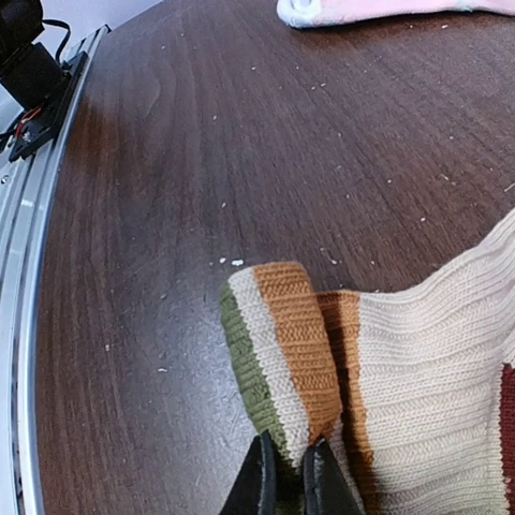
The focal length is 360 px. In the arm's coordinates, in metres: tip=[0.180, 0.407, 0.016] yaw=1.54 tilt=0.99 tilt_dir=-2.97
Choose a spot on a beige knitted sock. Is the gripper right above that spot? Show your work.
Beige knitted sock: at (479, 374)
Spot straight below the gripper: (302, 450)
Error right in the picture ≈ 0.055 m
Error up in the picture ≈ 0.016 m
Picture right, in the arm's axes = (cos(yaw), sin(yaw)) = (cos(1.54), sin(1.54)) = (0.031, 1.000)
Picture up, in the arm's axes = (-sin(yaw), cos(yaw)) = (-1.000, 0.031)
Move = error right × picture right + error up × picture up = 0.055 × (0.031, 1.000) + 0.016 × (-1.000, 0.031) = (-0.014, 0.055) m
Goal = tip + move = (0.180, 0.407) + (-0.014, 0.055) = (0.166, 0.462) m
Length of the move = √((-0.014)² + 0.055²) = 0.057 m
Lined up (within 0.02 m)? 0.057 ≥ 0.02, so no
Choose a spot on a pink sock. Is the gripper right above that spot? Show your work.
Pink sock: at (297, 13)
Spot straight below the gripper: (302, 450)
Error right in the picture ≈ 0.012 m
Error up in the picture ≈ 0.249 m
Picture right, in the arm's axes = (cos(yaw), sin(yaw)) = (cos(1.54), sin(1.54)) = (0.031, 1.000)
Picture up, in the arm's axes = (-sin(yaw), cos(yaw)) = (-1.000, 0.031)
Move = error right × picture right + error up × picture up = 0.012 × (0.031, 1.000) + 0.249 × (-1.000, 0.031) = (-0.249, 0.020) m
Goal = tip + move = (0.180, 0.407) + (-0.249, 0.020) = (-0.069, 0.427) m
Length of the move = √((-0.249)² + 0.020²) = 0.250 m
Lined up (within 0.02 m)? 0.250 ≥ 0.02, so no
